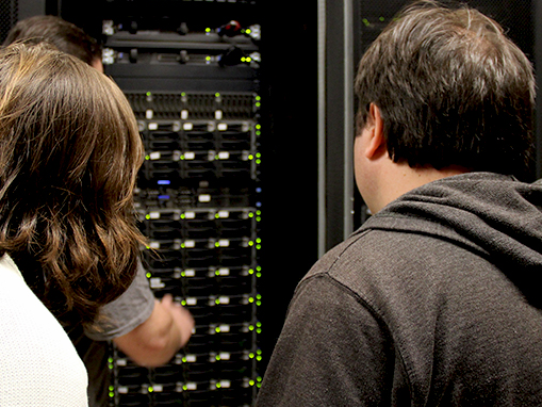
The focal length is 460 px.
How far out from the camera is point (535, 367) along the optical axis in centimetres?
70

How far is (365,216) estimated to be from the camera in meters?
1.46

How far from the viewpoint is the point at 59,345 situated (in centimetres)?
54

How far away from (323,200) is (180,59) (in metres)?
0.91

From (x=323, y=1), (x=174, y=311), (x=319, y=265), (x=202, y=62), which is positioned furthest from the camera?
(x=202, y=62)

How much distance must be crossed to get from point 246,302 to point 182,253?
12.8 inches

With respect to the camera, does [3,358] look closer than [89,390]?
Yes

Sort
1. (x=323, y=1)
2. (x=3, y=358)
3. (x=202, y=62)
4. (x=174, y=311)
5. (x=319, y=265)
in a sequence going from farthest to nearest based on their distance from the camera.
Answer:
(x=202, y=62) > (x=174, y=311) > (x=323, y=1) > (x=319, y=265) > (x=3, y=358)

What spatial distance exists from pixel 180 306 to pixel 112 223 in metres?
0.96

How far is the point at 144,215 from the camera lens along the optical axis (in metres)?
1.75

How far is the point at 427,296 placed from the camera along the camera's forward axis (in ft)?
2.23

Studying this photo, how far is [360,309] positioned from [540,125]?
134cm

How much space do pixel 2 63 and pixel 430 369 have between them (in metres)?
0.79

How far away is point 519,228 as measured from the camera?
2.32 feet

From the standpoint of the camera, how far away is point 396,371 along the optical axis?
656mm

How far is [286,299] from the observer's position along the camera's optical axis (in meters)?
1.79

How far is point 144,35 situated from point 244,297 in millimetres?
1106

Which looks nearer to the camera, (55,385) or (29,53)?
(55,385)

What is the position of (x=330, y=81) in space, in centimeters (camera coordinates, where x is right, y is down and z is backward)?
(15, -31, -117)

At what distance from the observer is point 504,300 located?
70cm

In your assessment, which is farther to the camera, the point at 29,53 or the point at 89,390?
the point at 89,390

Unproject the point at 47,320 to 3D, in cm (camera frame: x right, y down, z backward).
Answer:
(-28, 14, -55)

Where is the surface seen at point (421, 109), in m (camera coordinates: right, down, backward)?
(0.27, -0.17, -0.86)
